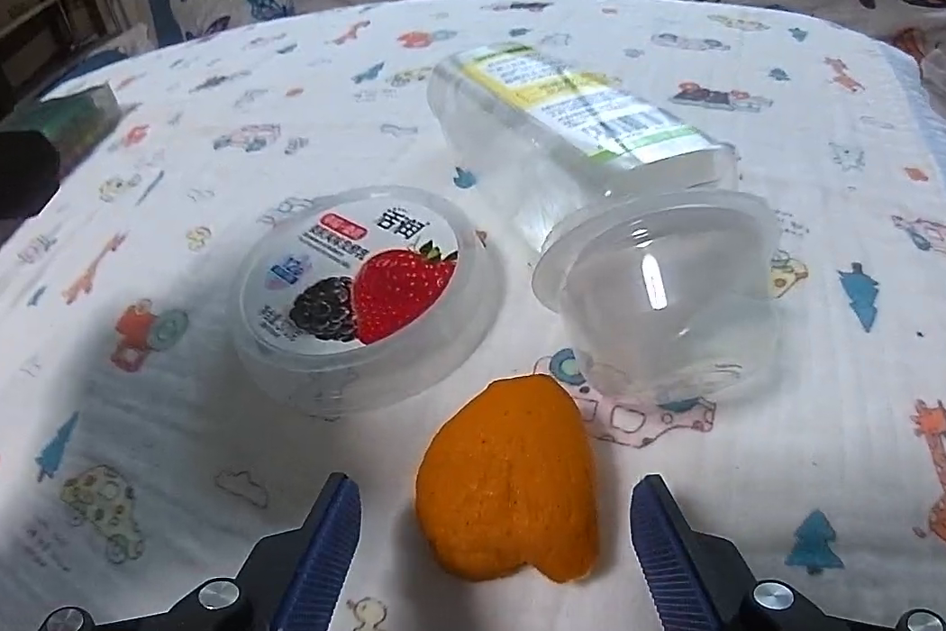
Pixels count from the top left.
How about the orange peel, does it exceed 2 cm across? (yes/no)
yes
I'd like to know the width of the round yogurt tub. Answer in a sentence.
From the image, the width of the round yogurt tub is estimated at 8.5 cm.
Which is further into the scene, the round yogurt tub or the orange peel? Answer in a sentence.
When the round yogurt tub and the orange peel are compared by camera distance, the farther is the round yogurt tub.
